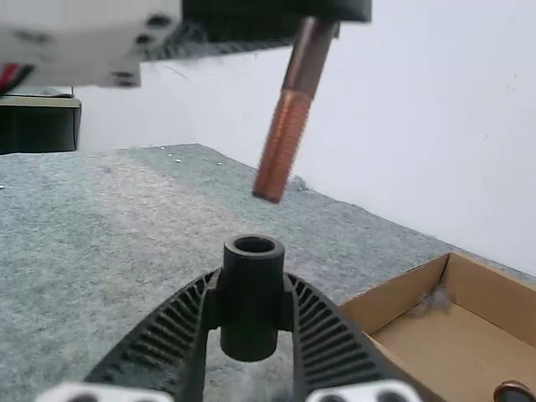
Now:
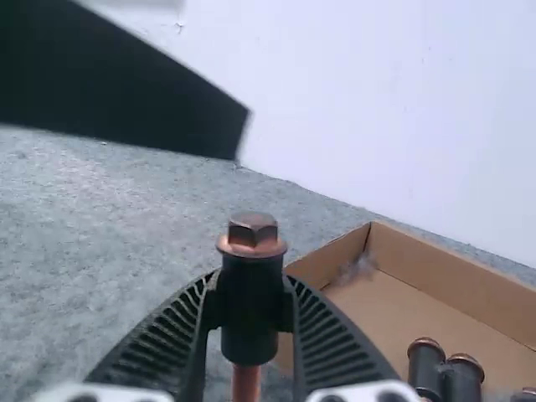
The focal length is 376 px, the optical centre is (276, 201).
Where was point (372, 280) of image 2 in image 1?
[449, 314]
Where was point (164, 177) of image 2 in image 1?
[234, 195]
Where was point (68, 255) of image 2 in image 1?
[151, 266]
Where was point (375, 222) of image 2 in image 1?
[453, 253]
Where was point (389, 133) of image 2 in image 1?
[466, 161]
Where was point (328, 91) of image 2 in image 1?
[401, 117]
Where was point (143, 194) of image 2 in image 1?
[215, 211]
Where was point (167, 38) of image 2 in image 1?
[241, 65]
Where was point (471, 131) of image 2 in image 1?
out of view
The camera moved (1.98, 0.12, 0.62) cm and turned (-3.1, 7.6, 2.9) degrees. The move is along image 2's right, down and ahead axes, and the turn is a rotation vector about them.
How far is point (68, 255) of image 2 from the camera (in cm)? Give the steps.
In image 1: (151, 266)
Lens distortion: small
Corrected for the turn = (151, 266) rotated by (3.1, -7.6, -2.9) degrees = (97, 256)
Shift in x = 97 - 68 = 29 px
Pixels from centre = 97 - 276 = -179 px
Depth = (focal length * move right - pixels from centre * move ahead) / shift = (376 * 1.98 - (-179) * 0.62) / 29 = (744.48 - (-110.98)) / 29 = 855.46 / 29 = 29.5 cm
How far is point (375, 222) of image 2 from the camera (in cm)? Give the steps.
In image 1: (453, 253)
Lens distortion: small
Corrected for the turn = (453, 253) rotated by (3.1, -7.6, -2.9) degrees = (396, 223)
Shift in x = 396 - 375 = 21 px
Pixels from centre = 396 - 276 = 120 px
Depth = (focal length * move right - pixels from centre * move ahead) / shift = (376 * 1.98 - 120 * 0.62) / 21 = (744.48 - 74.4) / 21 = 670.08 / 21 = 31.9 cm
